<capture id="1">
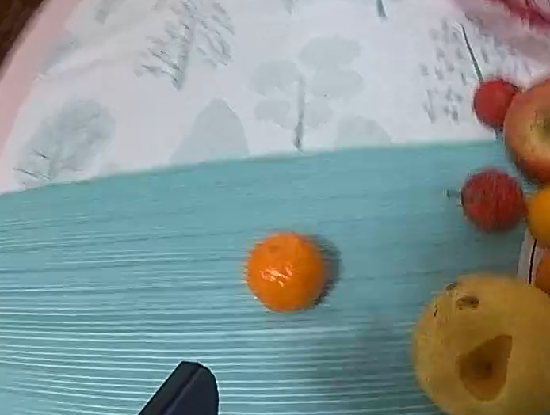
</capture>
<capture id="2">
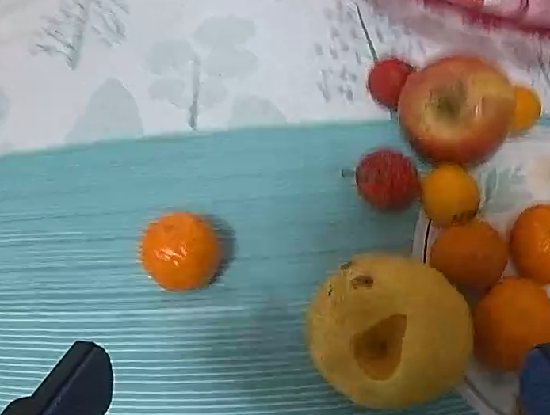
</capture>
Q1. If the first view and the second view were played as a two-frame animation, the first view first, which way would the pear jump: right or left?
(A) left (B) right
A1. (A) left

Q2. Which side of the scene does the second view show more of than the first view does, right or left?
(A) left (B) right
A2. (B) right

